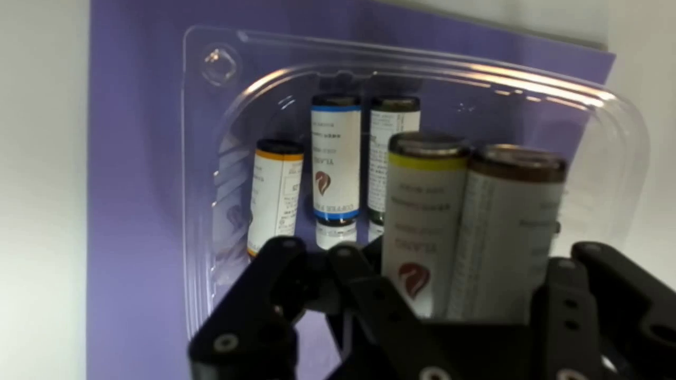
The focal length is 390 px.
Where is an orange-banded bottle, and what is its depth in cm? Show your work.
Location: (276, 195)
Opposite edges: (251, 197), (298, 202)
Span in the image = sqrt((298 - 251)^2 + (202 - 197)^2) = 47 px
Real span: about 2.3 cm
Depth = focal length * real span / span in the image = 390 * 2.3 / 47 = 19.1 cm
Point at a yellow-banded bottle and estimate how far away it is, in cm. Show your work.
Location: (422, 211)
Opposite edges: (385, 219), (458, 229)
Span in the image = sqrt((458 - 385)^2 + (229 - 219)^2) = 74 px
Real span: about 2.1 cm
Depth = focal length * real span / span in the image = 390 * 2.1 / 74 = 11.1 cm
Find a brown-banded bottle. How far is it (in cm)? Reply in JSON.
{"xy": [509, 227], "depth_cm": 10.2}
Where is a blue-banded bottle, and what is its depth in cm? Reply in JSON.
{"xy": [336, 158], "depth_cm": 18.2}
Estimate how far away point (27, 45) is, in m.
0.187
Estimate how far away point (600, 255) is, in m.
0.121
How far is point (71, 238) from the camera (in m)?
0.218
